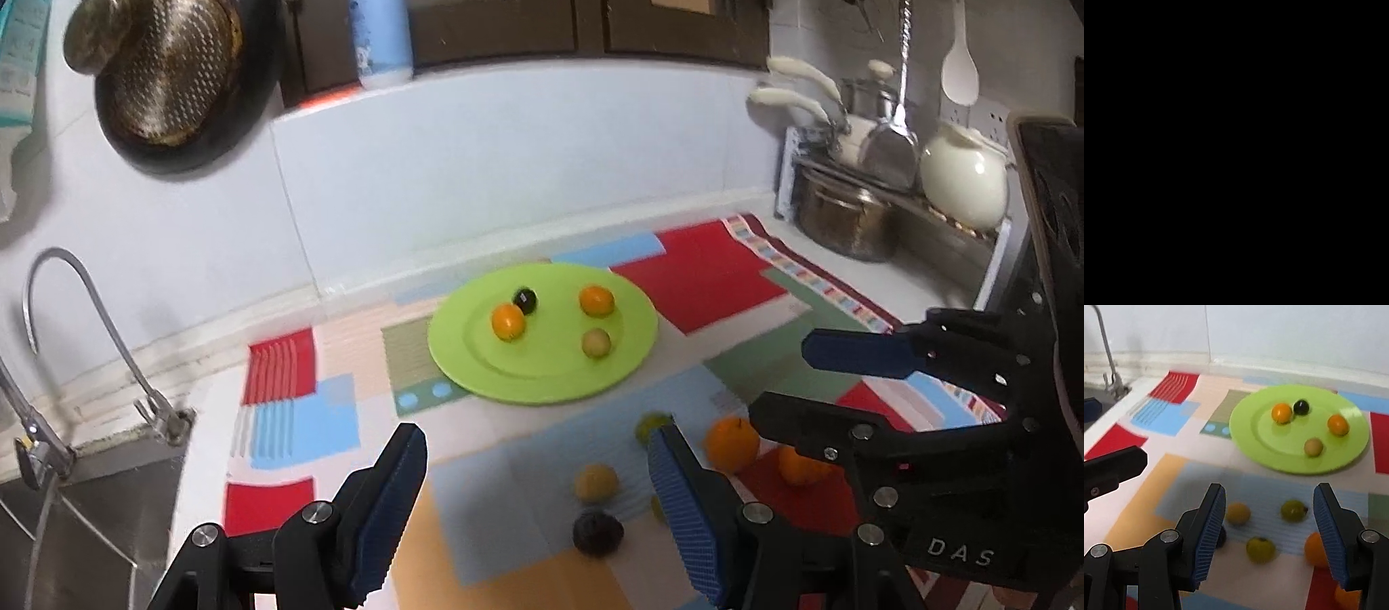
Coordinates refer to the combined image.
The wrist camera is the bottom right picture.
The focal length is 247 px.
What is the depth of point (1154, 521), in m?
0.255
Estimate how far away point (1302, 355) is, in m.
0.459
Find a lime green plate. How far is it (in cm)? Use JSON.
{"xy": [1330, 461], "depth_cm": 32.2}
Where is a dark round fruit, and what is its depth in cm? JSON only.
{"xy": [1300, 407], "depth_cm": 40.8}
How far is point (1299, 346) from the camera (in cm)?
45.0
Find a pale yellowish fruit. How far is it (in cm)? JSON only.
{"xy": [1313, 447], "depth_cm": 33.0}
